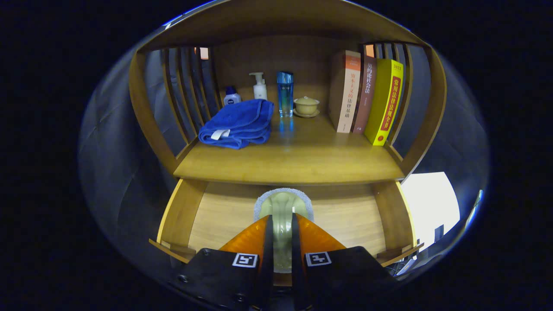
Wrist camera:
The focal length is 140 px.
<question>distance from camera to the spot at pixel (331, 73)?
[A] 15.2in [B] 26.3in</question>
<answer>A</answer>
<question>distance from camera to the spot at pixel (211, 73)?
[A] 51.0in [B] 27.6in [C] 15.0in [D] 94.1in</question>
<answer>C</answer>
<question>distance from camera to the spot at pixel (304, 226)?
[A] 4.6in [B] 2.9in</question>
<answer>A</answer>
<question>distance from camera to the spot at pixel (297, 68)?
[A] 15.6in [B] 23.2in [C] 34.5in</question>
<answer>A</answer>
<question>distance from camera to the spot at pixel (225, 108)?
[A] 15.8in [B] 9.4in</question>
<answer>A</answer>
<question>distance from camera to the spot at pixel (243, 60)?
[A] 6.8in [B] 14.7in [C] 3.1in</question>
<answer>B</answer>
